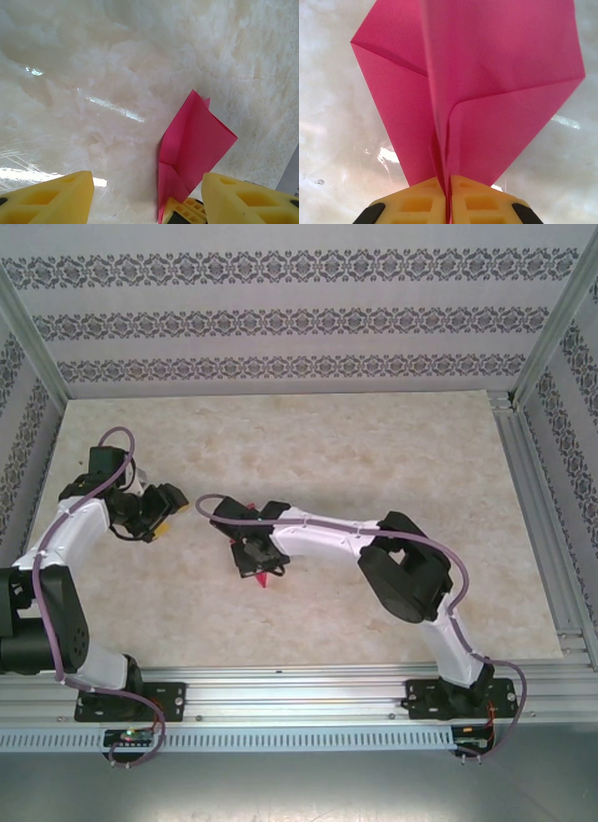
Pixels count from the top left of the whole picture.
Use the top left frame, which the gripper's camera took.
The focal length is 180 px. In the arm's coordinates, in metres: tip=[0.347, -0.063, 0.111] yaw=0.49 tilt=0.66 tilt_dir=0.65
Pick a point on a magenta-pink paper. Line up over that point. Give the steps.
Magenta-pink paper: pixel (196, 135)
Spot straight below the gripper: (81, 120)
Offset right in the image ≈ 0.128 m
Offset up in the image ≈ -0.041 m
Image right, in the arm's axes = (cos(yaw), sin(yaw)) = (cos(0.49), sin(0.49)) = (0.882, 0.471)
Image up, in the arm's axes = (-sin(yaw), cos(yaw)) = (-0.471, 0.882)
Move = offset right · image right + offset up · image up = 0.128 · (0.882, 0.471) + (-0.041) · (-0.471, 0.882) = (0.132, 0.024) m
Goal = tip + move = (0.347, -0.063) + (0.132, 0.024) = (0.479, -0.039) m
Distance to move = √(0.132² + 0.024²) = 0.134 m
Lined up already (within 0.02 m)? 0.134 ≥ 0.02, so no
